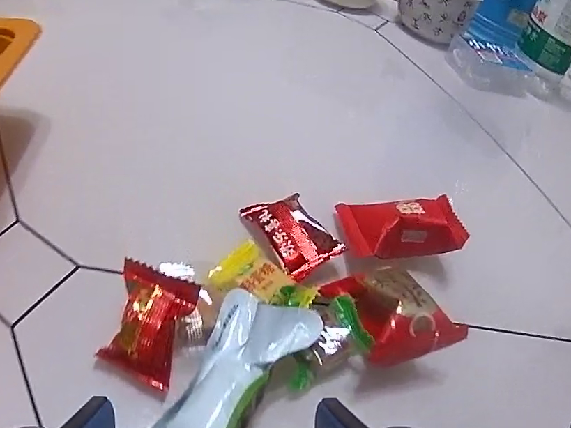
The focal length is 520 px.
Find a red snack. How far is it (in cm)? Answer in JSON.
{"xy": [298, 238], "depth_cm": 25.8}
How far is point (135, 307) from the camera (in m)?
0.21
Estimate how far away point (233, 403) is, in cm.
18.9
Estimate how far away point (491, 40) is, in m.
0.51
